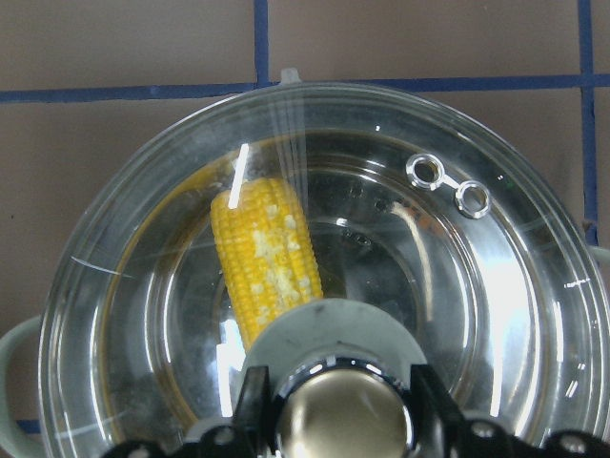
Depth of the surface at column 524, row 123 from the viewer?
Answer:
The surface at column 524, row 123 sits about 12.8 in away.
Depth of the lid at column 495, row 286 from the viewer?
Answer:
The lid at column 495, row 286 sits about 9.4 in away.
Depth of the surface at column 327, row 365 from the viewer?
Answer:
The surface at column 327, row 365 sits about 5.2 in away.
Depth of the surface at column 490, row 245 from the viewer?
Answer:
The surface at column 490, row 245 sits about 9.1 in away.
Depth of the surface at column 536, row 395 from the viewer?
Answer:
The surface at column 536, row 395 sits about 8.2 in away.
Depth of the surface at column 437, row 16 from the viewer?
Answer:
The surface at column 437, row 16 sits about 12.8 in away.
